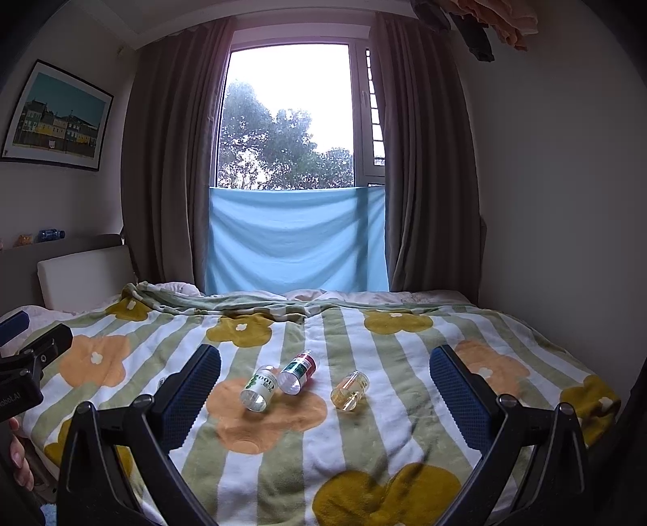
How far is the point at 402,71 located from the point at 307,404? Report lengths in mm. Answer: roughly 1643 millimetres
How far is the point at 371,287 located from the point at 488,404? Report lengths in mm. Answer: roughly 1438 millimetres
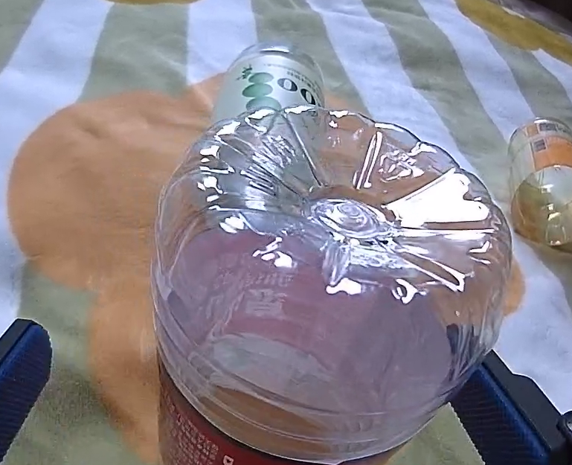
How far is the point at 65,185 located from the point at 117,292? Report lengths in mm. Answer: roughly 71 millimetres
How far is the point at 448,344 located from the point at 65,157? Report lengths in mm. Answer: roughly 219 millimetres
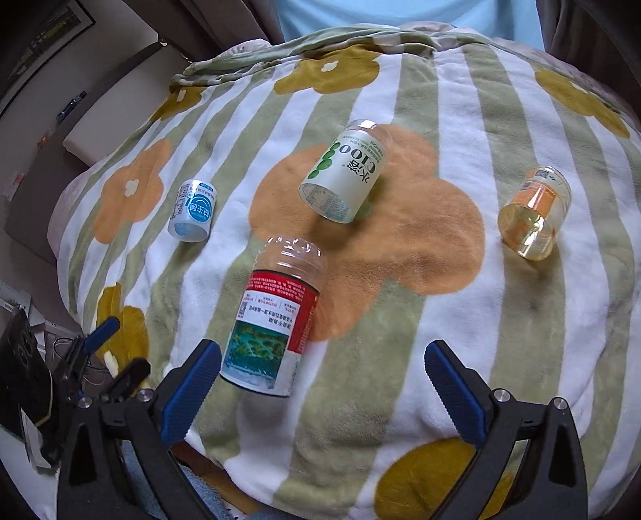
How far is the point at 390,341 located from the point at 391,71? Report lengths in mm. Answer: roughly 468 millimetres
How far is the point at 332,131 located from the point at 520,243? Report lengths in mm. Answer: roughly 285 millimetres
